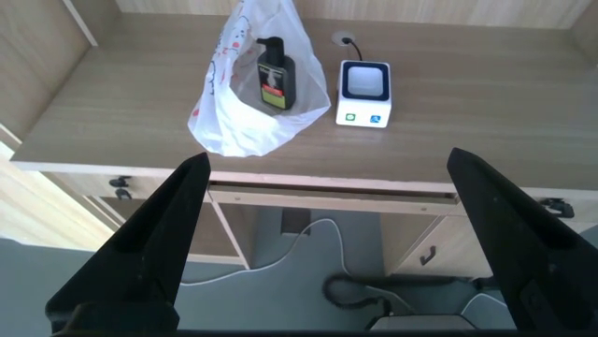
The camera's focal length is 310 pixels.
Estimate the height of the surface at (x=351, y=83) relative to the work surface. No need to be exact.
Its height is 6 centimetres.
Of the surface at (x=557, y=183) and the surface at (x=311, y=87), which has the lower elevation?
It's the surface at (x=557, y=183).
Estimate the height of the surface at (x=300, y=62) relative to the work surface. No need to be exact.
It's 5 centimetres up.
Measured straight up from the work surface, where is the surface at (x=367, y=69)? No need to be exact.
It's 6 centimetres up.
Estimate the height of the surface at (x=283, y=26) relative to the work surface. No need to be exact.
It's 8 centimetres up.
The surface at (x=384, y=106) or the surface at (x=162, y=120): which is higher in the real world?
It's the surface at (x=384, y=106).
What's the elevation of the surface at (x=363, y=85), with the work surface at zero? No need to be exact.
Its height is 6 centimetres.
